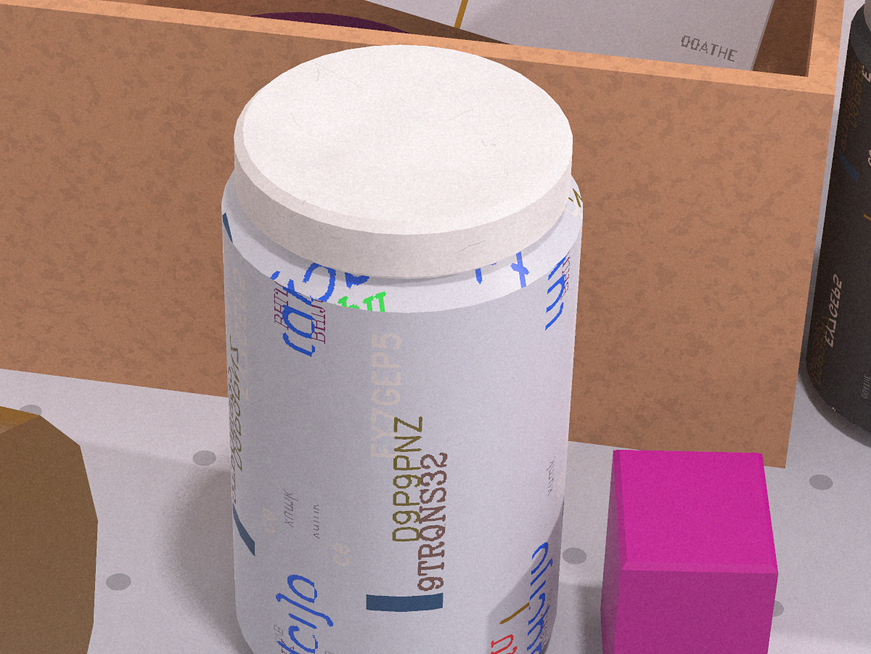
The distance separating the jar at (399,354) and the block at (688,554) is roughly 9.0 cm.
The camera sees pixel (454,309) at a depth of 55.8 cm.
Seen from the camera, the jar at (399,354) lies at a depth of 56.3 cm.
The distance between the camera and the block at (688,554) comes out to 60.3 cm.
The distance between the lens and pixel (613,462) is 63.2 cm.
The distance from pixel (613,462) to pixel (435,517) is 5.9 cm.
